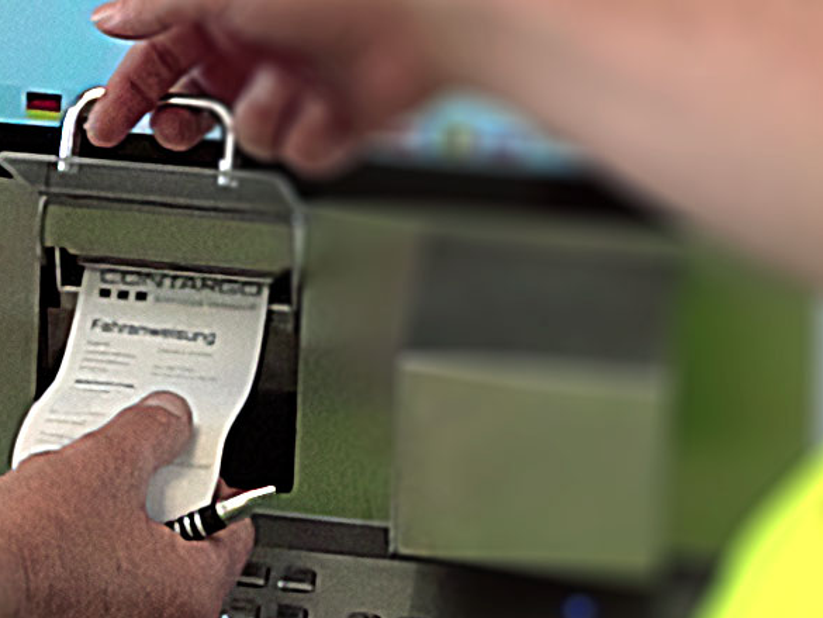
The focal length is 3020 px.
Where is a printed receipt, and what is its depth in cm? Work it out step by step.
Location: (154, 358)
Edge pixels: (14, 465), (244, 279)
Size in pixels = √((244 − 14)² + (465 − 279)²) = 296 px
True size ≈ 12.5 cm
Depth = focal length × true size ÷ size in pixels = 3020 × 12.5 ÷ 296 = 127.5 cm
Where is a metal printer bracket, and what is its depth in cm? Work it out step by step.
Location: (179, 242)
Edge pixels: (62, 125), (294, 456)
Size in pixels = √((294 − 62)² + (456 − 125)²) = 404 px
True size ≈ 16.9 cm
Depth = focal length × true size ÷ size in pixels = 3020 × 16.9 ÷ 404 = 126.3 cm
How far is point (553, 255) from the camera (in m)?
1.129
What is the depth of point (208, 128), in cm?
122.2
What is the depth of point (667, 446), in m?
1.143
